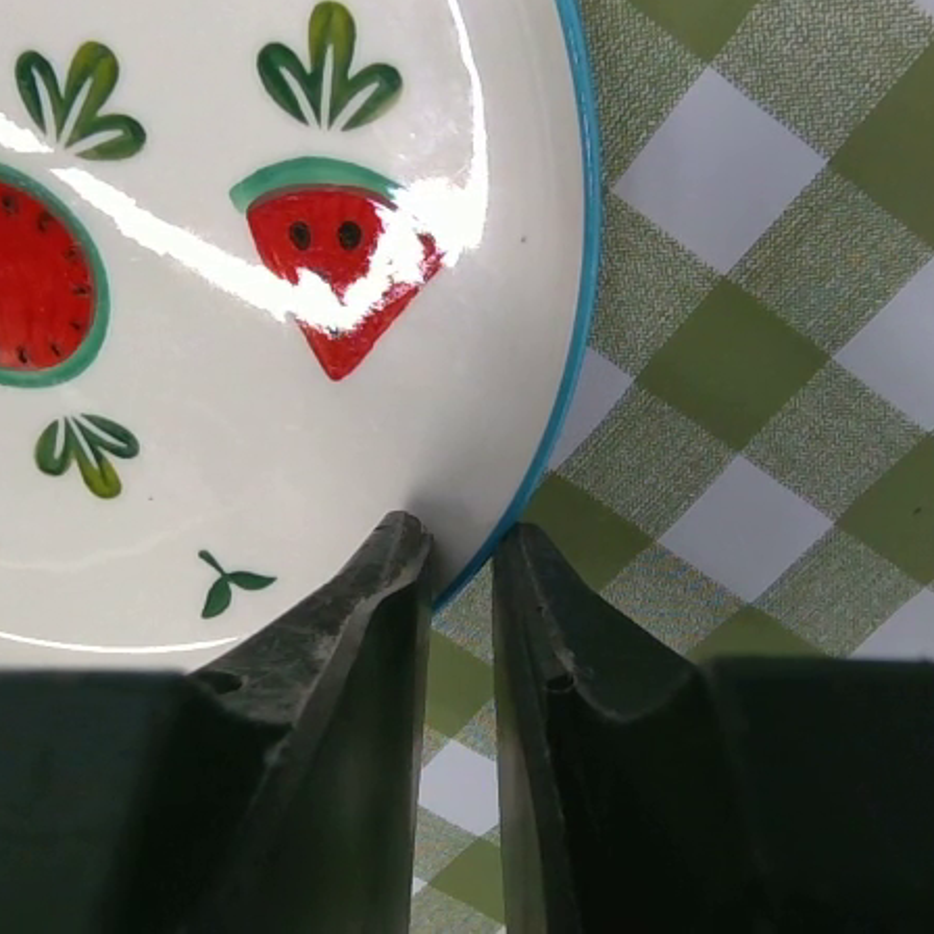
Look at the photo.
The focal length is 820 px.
(1) The plate @ [205, 257]: still ahead of the fingertips after they advance 1.4 centimeters in the direction they face?
Solution: Yes.
(2) The gripper needs to line up with the plate @ [205, 257]; what side-to-side move does that take?
Solution: 4.3 centimeters left.
